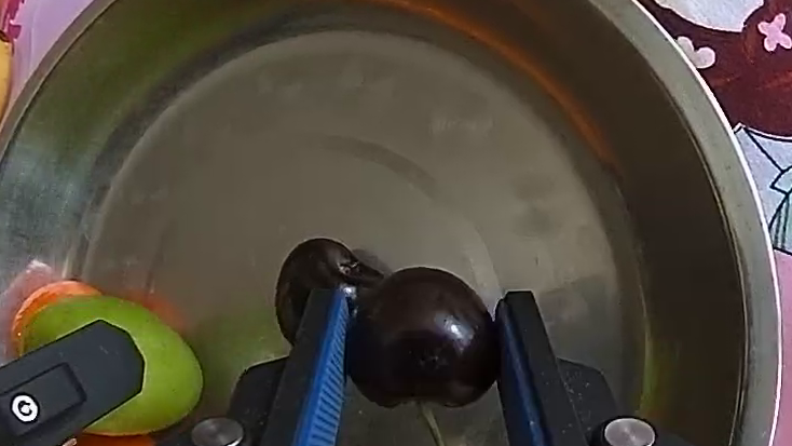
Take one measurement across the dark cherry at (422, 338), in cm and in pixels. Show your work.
Actual size: about 2.5 cm
Edges: (422, 268), (422, 401)
Size in pixels = 401 - 268 = 133 px
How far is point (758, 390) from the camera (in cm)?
10.7
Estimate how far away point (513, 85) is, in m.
0.172
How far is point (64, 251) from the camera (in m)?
0.205
